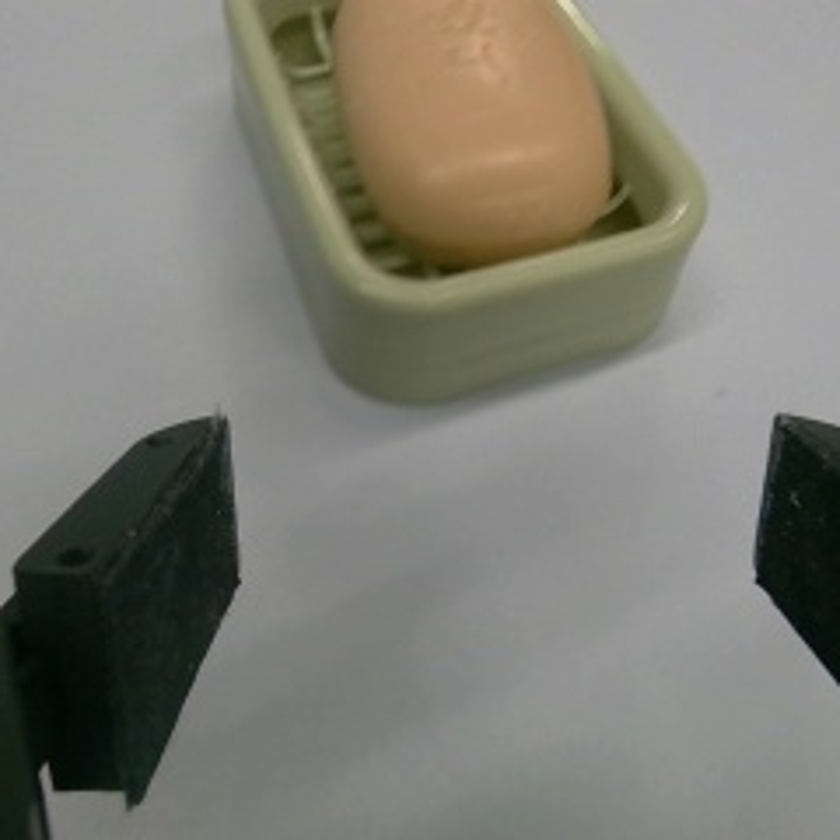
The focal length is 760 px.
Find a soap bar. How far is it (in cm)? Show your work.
Pixel: (474, 120)
Edges: (348, 133), (607, 133)
Apparent span = 607 − 348 = 259 px
Actual span ≈ 5.4 cm
Distance = focal length × actual span / apparent span = 760 × 5.4 / 259 = 15.8 cm
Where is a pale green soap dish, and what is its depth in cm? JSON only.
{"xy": [428, 334], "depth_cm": 14.8}
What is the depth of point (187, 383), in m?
0.17
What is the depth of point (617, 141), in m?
0.17
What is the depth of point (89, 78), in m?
0.21
